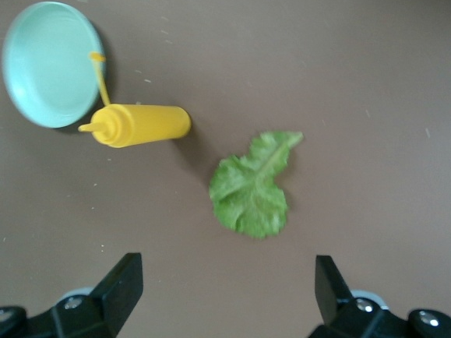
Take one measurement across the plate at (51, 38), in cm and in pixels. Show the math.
True size ≈ 19.8 cm
Edge pixels: (42, 125), (60, 3)
Apparent size = sqrt((60 - 42)^2 + (125 - 3)^2) = 123 px
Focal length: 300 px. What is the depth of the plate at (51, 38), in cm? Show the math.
Depth = focal length * true size / apparent size = 300 * 19.8 / 123 = 48.3 cm
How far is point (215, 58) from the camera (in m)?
0.428
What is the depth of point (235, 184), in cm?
41.9
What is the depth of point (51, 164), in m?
0.536
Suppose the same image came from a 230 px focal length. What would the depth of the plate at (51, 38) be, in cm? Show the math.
Depth = focal length * true size / apparent size = 230 * 19.8 / 123 = 37.0 cm
